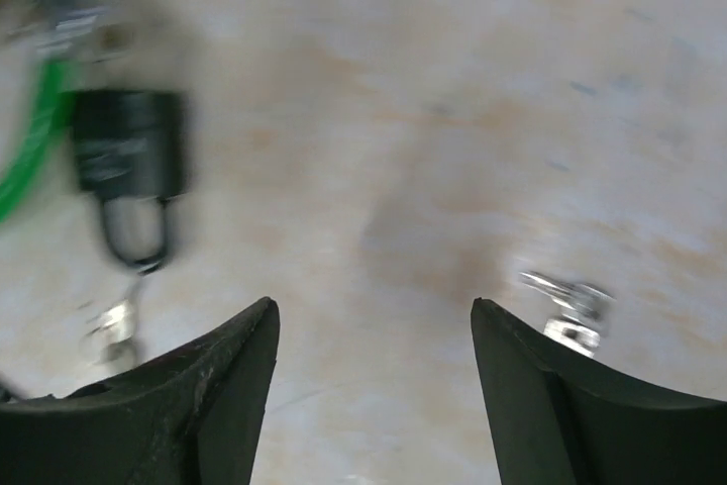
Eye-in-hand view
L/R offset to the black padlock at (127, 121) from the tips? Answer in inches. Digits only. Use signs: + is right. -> -4.4
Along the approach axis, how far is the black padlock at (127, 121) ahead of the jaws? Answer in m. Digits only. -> 0.083
